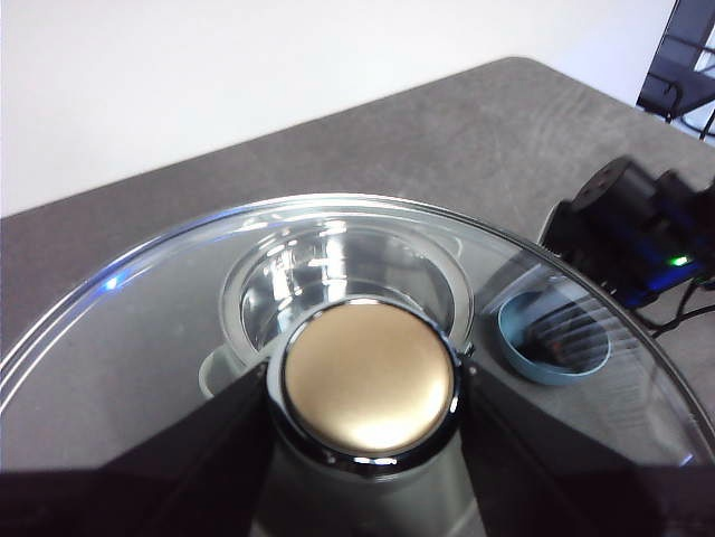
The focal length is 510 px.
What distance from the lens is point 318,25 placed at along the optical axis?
857mm

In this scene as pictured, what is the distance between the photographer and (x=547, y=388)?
1.804ft

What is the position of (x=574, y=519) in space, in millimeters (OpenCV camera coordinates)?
(29, 34, 70)

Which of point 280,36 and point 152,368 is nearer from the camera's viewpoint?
point 152,368

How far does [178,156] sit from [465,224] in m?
0.768

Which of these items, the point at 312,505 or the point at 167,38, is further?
the point at 167,38

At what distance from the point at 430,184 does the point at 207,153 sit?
0.386 m

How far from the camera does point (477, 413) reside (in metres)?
0.105

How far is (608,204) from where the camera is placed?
41.9cm

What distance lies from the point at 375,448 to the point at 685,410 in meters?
0.121

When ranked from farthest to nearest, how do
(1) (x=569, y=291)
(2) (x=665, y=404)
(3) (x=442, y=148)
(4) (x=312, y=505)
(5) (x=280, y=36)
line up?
(3) (x=442, y=148) → (5) (x=280, y=36) → (1) (x=569, y=291) → (2) (x=665, y=404) → (4) (x=312, y=505)

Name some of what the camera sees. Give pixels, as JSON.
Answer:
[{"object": "plate", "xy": [553, 336]}, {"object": "clear domed lid", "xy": [168, 324]}, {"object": "steamer", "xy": [335, 281]}]

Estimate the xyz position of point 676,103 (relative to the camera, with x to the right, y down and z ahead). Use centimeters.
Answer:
(106.4, -56.8, 174.6)

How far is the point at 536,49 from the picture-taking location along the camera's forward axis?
1215 mm

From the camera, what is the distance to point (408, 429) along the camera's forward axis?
0.097 meters

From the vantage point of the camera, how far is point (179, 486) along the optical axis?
0.245 ft

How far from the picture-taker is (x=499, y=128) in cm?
94.0

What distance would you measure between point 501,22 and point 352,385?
1.170m
